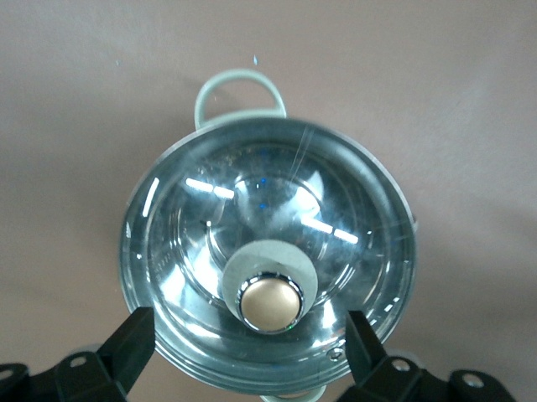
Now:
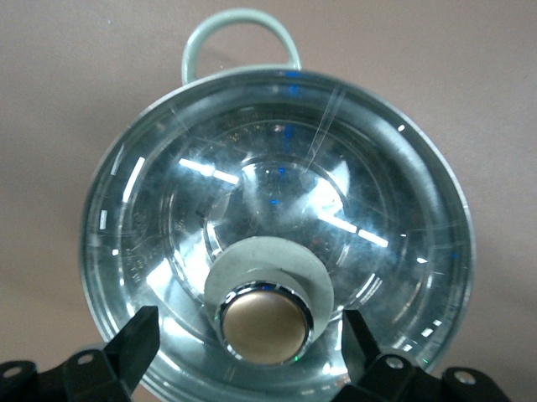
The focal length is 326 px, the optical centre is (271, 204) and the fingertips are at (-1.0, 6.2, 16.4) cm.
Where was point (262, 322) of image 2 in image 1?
[269, 301]
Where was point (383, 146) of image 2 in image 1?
[349, 168]
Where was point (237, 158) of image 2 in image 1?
[233, 176]
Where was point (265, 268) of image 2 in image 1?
[267, 262]
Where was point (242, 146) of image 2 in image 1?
[236, 166]
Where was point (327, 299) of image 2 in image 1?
[313, 283]
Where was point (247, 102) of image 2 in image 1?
[244, 138]
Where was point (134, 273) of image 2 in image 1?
[156, 273]
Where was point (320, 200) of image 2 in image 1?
[301, 206]
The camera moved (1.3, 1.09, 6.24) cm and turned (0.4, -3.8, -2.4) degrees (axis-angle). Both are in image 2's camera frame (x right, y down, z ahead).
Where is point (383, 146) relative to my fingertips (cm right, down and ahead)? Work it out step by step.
Same point in image 1: (349, 168)
Lens distortion: small
Without the rotation = (349, 168) rotated by (-0.4, 3.8, 2.4) degrees = (374, 173)
Shift in y = 173 - 146 = 27 px
Pixels from centre = 173 - 204 = -31 px
Depth = (focal length * move down - pixels from centre * move ahead) / shift = (326 * 1.09 - (-31) * 6.24) / 27 = (355.34 - (-193.44)) / 27 = 548.78 / 27 = 20.3 cm
Right of the camera = (x - centre x) * depth / focal length = (383 - 271) * 20.3 / 326 = 7.0 cm
Down from the camera = (y - centre y) * depth / focal length = (146 - 204) * 20.3 / 326 = -3.6 cm
Offset = (right, down, depth) - fingertips = (7.0, -3.6, 20.3) - (-1.0, 6.2, 16.4) = (8.0, -9.8, 3.9) cm
Between the fingers? no
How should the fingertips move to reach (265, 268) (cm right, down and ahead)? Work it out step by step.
Same point in image 1: (267, 262)
Lens distortion: small
Without the rotation = (267, 262) rotated by (-0.4, 3.8, 2.4) degrees = (286, 265)
Shift in x = 286 - 265 = 21 px
Pixels from centre = 286 - 271 = 15 px
Depth = (focal length * move right - pixels from centre * move ahead) / shift = (326 * 1.3 - 15 * 6.24) / 21 = (423.8 - 93.6) / 21 = 330.2 / 21 = 15.7 cm
Right of the camera = (x - centre x) * depth / focal length = (265 - 271) * 15.7 / 326 = -0.3 cm
Down from the camera = (y - centre y) * depth / focal length = (268 - 204) * 15.7 / 326 = 3.1 cm
Offset = (right, down, depth) - fingertips = (-0.3, 3.1, 15.7) - (-1.0, 6.2, 16.4) = (0.7, -3.1, -0.7) cm
Between the fingers? no
